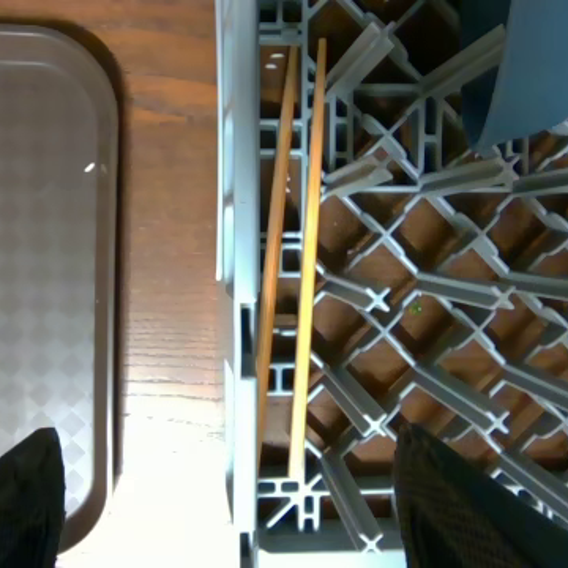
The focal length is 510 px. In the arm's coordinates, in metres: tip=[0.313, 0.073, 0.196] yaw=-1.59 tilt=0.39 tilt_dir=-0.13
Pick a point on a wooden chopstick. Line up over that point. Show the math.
Wooden chopstick: at (310, 239)
Spot straight below the gripper: (216, 325)
Offset right in the image ≈ 0.050 m
Offset up in the image ≈ 0.049 m
Image right, in the arm's axes = (cos(yaw), sin(yaw)) = (cos(-1.59), sin(-1.59)) = (-0.019, -1.000)
Image up, in the arm's axes = (-sin(yaw), cos(yaw)) = (1.000, -0.019)
Move = offset right × image right + offset up × image up = 0.050 × (-0.019, -1.000) + 0.049 × (1.000, -0.019) = (0.048, -0.051) m
New position = tip + move = (0.313, 0.073) + (0.048, -0.051) = (0.361, 0.022) m
Length of the move = √(0.048² + (-0.051)²) = 0.070 m
Lined up already (within 0.02 m)? 0.070 ≥ 0.02, so no
